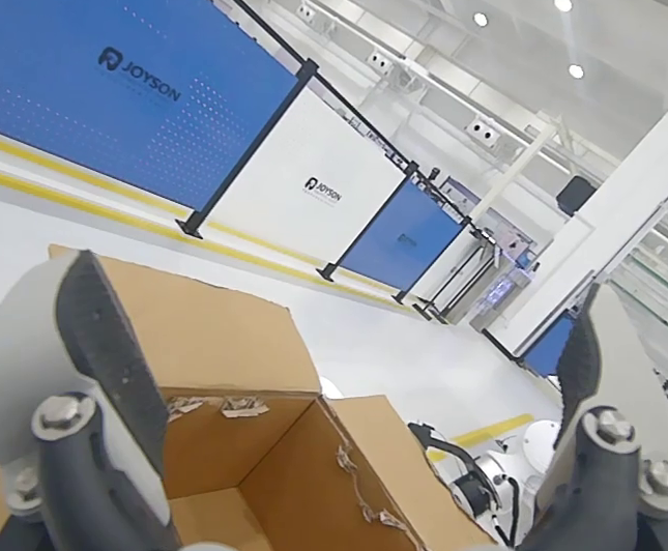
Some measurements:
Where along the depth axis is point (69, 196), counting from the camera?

2.2 m.

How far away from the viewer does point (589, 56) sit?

7.8 m.

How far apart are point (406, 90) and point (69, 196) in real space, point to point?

7.7 m.

